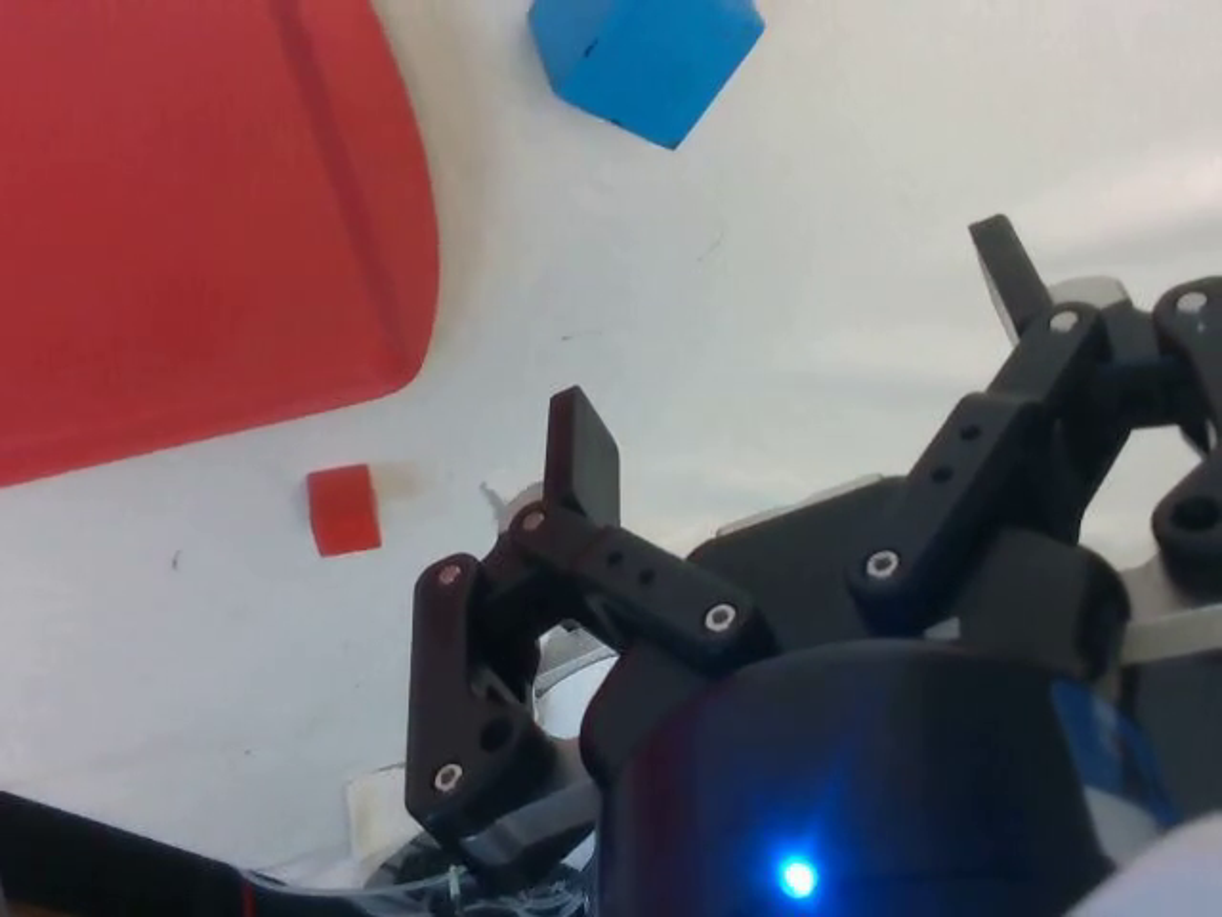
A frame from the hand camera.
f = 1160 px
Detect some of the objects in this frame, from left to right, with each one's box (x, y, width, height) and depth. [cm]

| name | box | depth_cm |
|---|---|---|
| red plastic tray | [0, 0, 437, 483] | 42.2 |
| small red cube | [307, 464, 75, 92] | 54.3 |
| blue block | [529, 0, 235, 149] | 36.0 |

